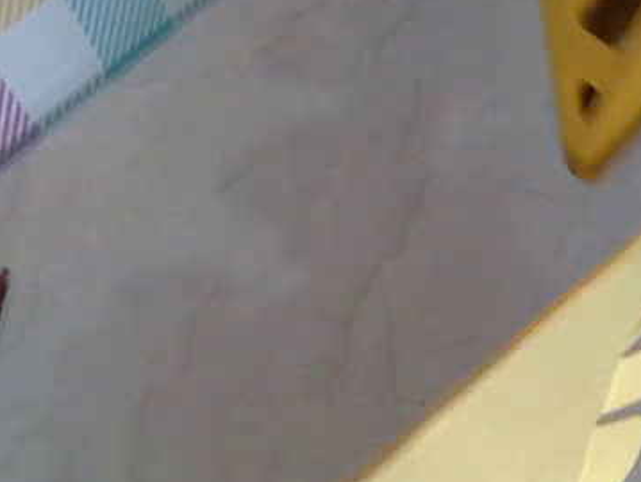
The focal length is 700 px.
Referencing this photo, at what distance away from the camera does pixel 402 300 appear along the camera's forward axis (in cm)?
48.3

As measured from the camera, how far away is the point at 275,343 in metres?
0.480

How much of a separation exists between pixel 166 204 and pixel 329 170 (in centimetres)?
13.4

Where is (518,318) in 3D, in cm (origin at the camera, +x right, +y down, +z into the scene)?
(13.2, 5.2, 45.9)

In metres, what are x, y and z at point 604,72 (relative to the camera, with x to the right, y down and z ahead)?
(0.045, -0.027, 0.111)

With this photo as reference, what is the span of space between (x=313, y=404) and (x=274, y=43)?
36.9cm

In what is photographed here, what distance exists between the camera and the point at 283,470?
0.426 m

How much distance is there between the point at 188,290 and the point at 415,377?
0.597ft

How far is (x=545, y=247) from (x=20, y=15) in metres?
0.478

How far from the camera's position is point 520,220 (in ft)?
1.660

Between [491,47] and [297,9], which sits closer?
[491,47]

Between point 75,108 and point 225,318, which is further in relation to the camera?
point 75,108

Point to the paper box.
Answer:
[511,436]

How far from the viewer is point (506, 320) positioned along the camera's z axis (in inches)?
18.10

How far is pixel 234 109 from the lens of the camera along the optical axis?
2.064 ft

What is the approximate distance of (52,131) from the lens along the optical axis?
67.3 centimetres

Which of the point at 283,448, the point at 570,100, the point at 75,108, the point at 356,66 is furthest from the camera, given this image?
the point at 75,108

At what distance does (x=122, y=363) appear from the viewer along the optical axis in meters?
0.493
